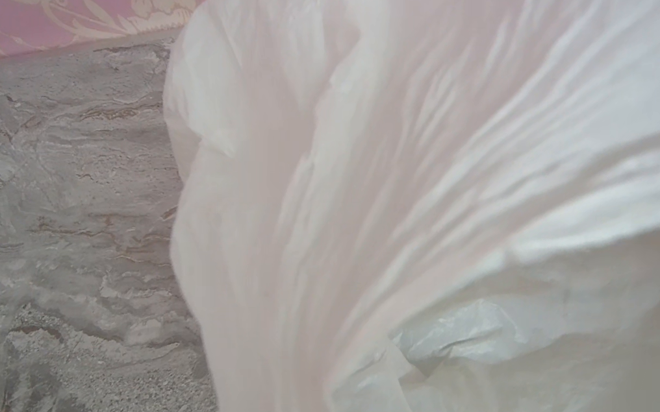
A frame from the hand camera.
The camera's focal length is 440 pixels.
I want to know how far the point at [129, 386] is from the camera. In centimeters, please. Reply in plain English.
The point at [129, 386] lies at roughly 28.2 centimeters from the camera.
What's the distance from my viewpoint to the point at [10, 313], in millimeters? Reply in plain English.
The distance from the camera to the point at [10, 313] is 317 millimeters.
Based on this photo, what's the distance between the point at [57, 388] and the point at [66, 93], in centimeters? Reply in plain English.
Taking depth into account, the point at [57, 388] and the point at [66, 93] are 26.8 centimeters apart.
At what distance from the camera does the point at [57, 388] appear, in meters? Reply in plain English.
From the lens, the point at [57, 388] is about 0.285 meters away.
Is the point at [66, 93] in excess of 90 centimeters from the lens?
no
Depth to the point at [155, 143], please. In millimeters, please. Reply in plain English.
Relative to the camera, the point at [155, 143] sits at a depth of 395 millimeters.
